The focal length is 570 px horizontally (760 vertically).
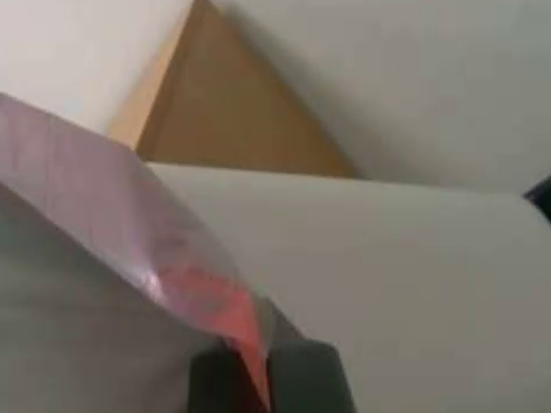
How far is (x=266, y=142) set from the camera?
1.867 ft

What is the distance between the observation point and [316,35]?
0.625 metres

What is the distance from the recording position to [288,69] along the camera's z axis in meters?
0.645

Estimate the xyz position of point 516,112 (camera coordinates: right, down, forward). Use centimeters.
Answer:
(25.6, -7.3, 64.7)

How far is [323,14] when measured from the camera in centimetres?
61.3

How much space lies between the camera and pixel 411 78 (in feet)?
2.092

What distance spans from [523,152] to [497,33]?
0.392 ft

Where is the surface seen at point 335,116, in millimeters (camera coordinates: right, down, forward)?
(67, -75, 668)

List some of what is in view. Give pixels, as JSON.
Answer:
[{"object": "trash can", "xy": [459, 309]}]

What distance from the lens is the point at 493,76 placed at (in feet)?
2.063

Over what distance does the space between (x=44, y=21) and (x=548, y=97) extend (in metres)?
0.551

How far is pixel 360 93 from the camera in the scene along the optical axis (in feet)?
2.140

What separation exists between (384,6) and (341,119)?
107 millimetres

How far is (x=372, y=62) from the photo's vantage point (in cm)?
63.2
